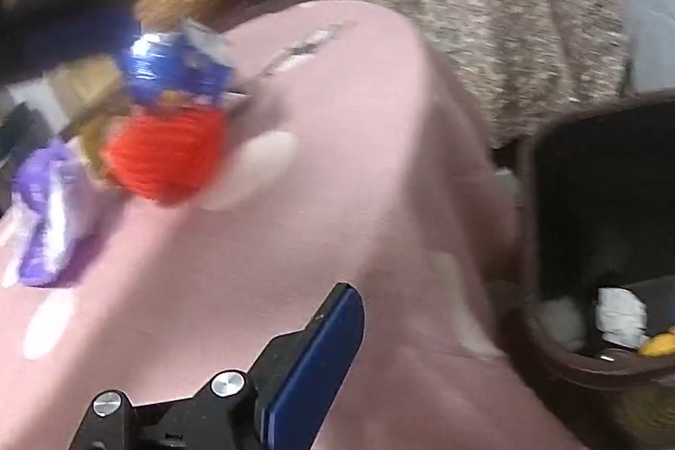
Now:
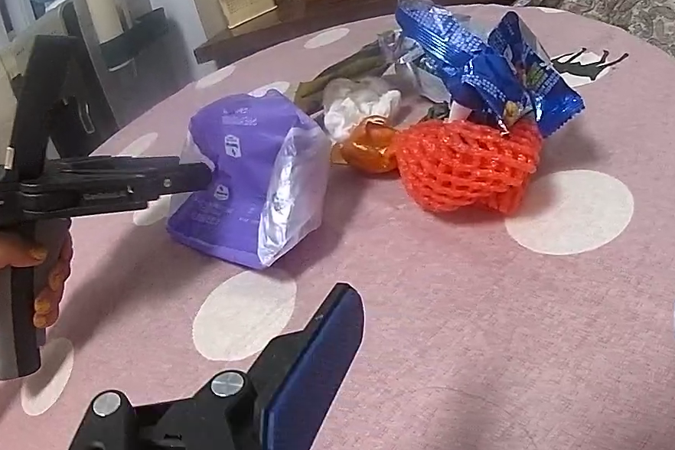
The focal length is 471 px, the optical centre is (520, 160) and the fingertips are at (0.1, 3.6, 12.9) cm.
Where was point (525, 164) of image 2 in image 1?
[182, 137]
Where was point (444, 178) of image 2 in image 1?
[135, 166]
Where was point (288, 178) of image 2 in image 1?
[57, 203]
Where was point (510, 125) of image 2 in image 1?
[172, 109]
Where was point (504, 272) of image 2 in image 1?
[199, 234]
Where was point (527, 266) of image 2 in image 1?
[202, 224]
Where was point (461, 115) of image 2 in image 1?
[141, 113]
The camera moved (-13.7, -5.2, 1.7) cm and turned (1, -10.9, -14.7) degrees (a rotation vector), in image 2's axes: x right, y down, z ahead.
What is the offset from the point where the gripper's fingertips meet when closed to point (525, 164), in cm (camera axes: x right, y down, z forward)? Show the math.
In image 1: (182, 137)
Lens distortion: too large to triangulate
Depth by eye ≈ 22.7 cm
Right of the camera = (x − centre x) × depth ÷ focal length = (525 − 520) × 22.7 ÷ 471 = 0.2 cm
Down from the camera = (y − centre y) × depth ÷ focal length = (164 − 160) × 22.7 ÷ 471 = 0.2 cm
Offset = (right, down, depth) − fingertips = (0.2, 0.2, 22.7) − (0.1, 3.6, 12.9) = (0.1, -3.4, 9.8) cm
Between the fingers? no
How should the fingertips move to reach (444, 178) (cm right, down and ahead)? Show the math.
In image 1: (135, 166)
Lens distortion: too large to triangulate
Depth by eye ≈ 22.5 cm
Right of the camera = (x − centre x) × depth ÷ focal length = (444 − 520) × 22.5 ÷ 471 = -3.6 cm
Down from the camera = (y − centre y) × depth ÷ focal length = (178 − 160) × 22.5 ÷ 471 = 0.9 cm
Offset = (right, down, depth) − fingertips = (-3.6, 0.9, 22.5) − (0.1, 3.6, 12.9) = (-3.7, -2.7, 9.6) cm
Between the fingers? no
